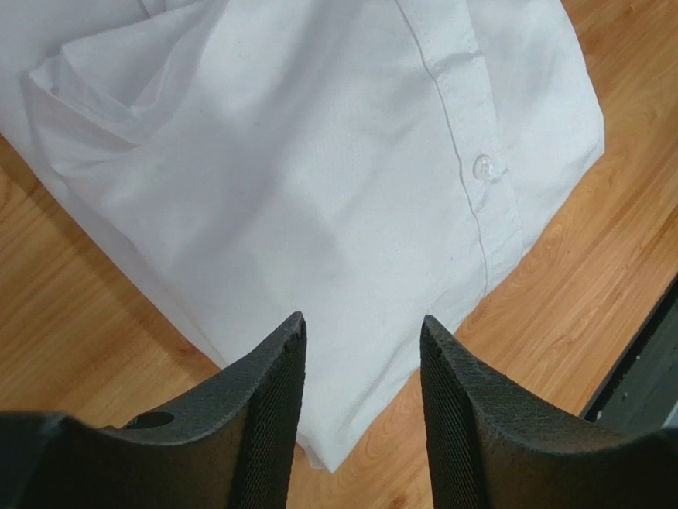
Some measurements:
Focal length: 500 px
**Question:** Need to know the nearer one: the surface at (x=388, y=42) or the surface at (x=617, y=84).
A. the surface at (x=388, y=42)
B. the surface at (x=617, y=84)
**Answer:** A. the surface at (x=388, y=42)

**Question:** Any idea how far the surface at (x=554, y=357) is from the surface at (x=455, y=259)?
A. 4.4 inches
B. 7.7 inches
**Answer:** B. 7.7 inches

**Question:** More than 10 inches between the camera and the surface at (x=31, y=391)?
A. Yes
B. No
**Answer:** B. No

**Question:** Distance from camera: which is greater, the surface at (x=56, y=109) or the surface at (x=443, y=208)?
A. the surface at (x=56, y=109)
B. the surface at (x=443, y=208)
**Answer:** B. the surface at (x=443, y=208)

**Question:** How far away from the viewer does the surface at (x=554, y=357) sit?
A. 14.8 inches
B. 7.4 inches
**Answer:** A. 14.8 inches

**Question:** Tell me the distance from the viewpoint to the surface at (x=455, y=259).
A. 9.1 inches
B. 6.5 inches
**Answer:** A. 9.1 inches

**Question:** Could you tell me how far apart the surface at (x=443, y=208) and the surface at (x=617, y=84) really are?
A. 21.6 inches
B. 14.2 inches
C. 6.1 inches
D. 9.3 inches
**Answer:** D. 9.3 inches

